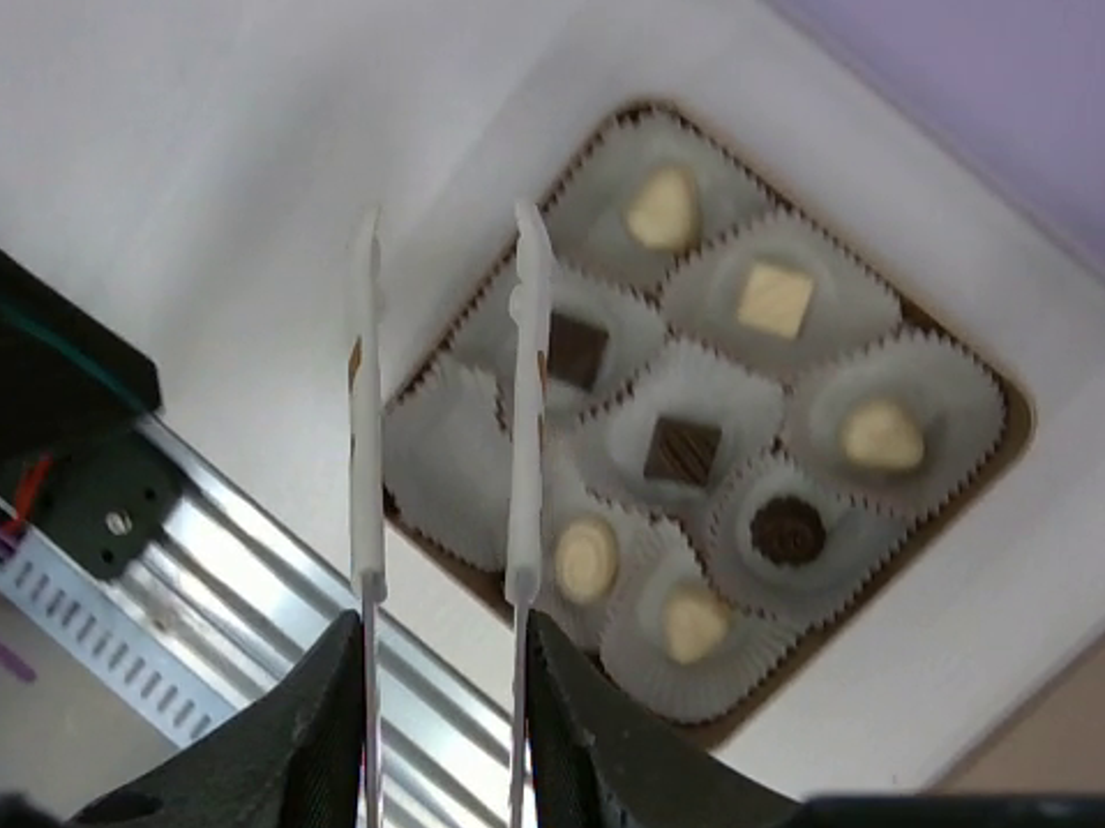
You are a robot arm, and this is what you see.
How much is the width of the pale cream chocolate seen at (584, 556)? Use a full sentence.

Edge to edge, the pale cream chocolate seen at (584, 556) spans 0.027 metres.

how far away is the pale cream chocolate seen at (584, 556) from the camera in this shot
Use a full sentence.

As far as I can tell, the pale cream chocolate seen at (584, 556) is 0.371 metres from the camera.

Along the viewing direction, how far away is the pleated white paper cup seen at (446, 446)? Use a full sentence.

The depth of the pleated white paper cup seen at (446, 446) is 0.391 metres.

